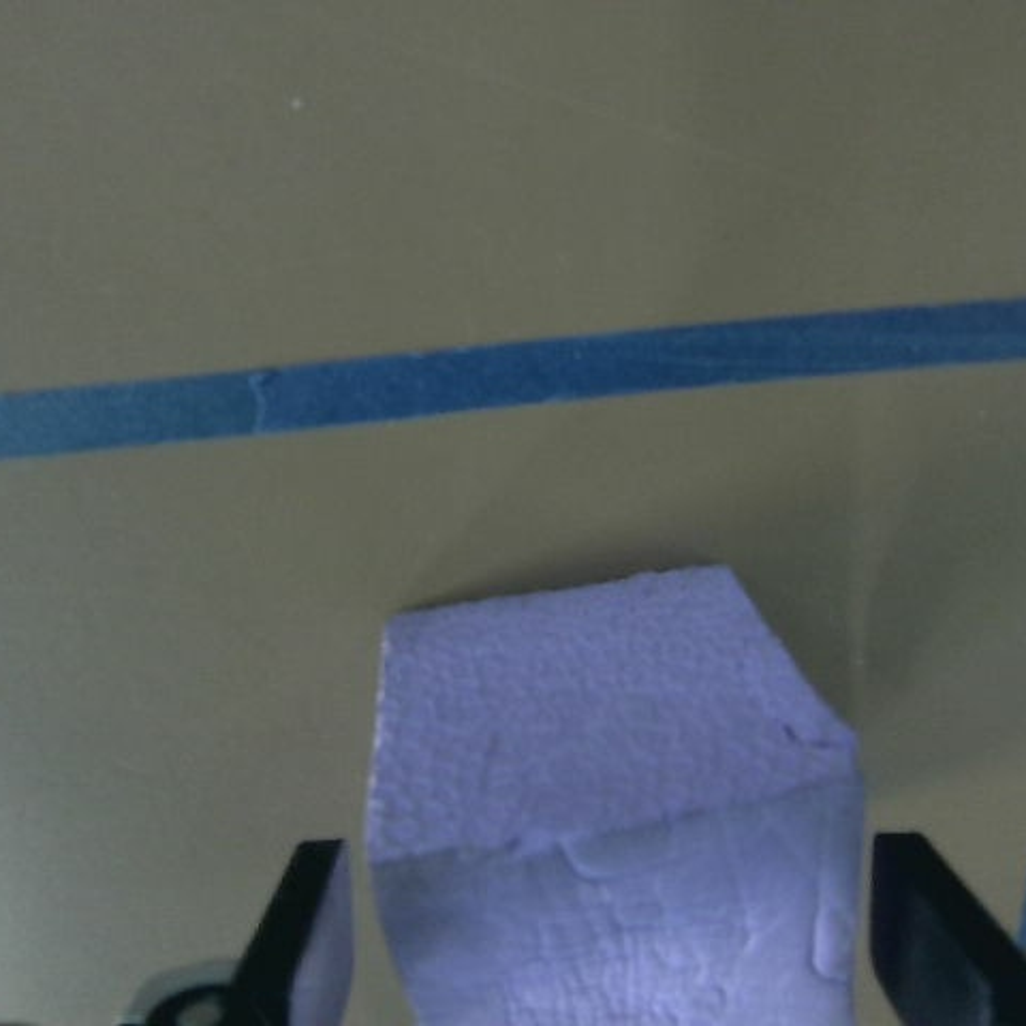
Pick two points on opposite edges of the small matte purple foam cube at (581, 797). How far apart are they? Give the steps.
True size ~ 5.9 cm
Opposite edges: (370, 797), (862, 797)
Apparent size = 862 - 370 = 492 px
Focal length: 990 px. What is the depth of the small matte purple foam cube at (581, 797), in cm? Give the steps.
Depth = focal length * true size / apparent size = 990 * 5.9 / 492 = 11.9 cm
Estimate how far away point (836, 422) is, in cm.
15.8
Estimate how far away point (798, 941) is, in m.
0.122
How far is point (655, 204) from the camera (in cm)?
14.1
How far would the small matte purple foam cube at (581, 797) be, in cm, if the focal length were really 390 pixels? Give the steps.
Depth = focal length * true size / apparent size = 390 * 5.9 / 492 = 4.7 cm
